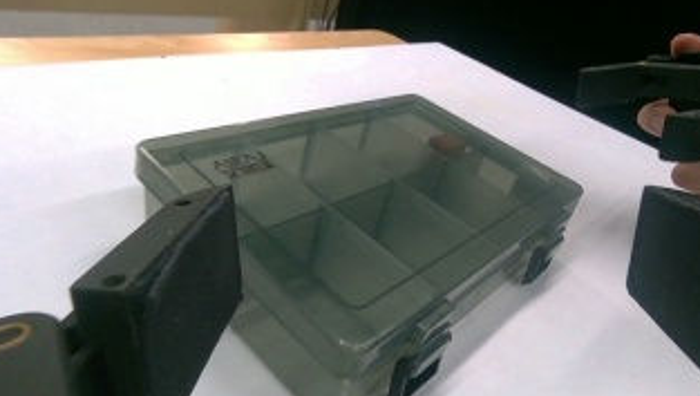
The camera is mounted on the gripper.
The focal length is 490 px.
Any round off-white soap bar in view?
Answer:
no
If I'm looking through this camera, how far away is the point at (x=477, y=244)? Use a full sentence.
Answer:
In camera coordinates, the point at (x=477, y=244) has a depth of 8.1 in.
